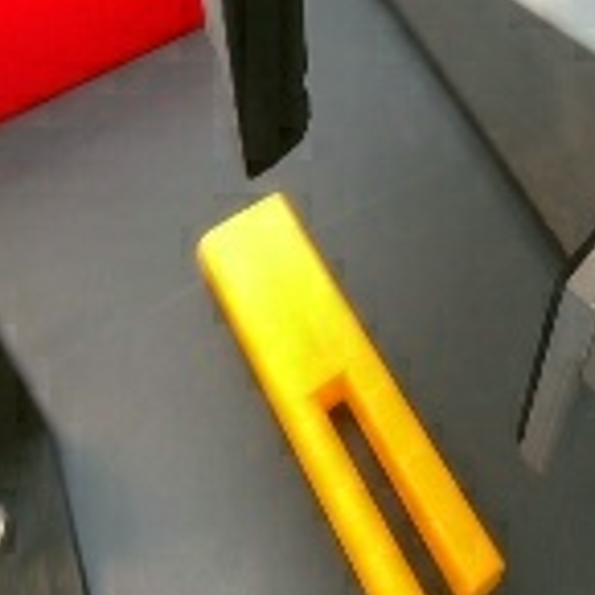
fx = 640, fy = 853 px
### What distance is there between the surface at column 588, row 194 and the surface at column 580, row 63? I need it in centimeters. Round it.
4cm

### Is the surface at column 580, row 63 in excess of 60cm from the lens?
no

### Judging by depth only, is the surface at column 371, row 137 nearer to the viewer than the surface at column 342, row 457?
no

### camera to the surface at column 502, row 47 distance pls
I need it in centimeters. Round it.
30cm

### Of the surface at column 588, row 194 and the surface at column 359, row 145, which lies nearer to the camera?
the surface at column 588, row 194

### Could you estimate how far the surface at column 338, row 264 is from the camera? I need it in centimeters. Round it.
28cm

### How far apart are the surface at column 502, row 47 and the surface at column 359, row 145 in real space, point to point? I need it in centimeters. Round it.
7cm

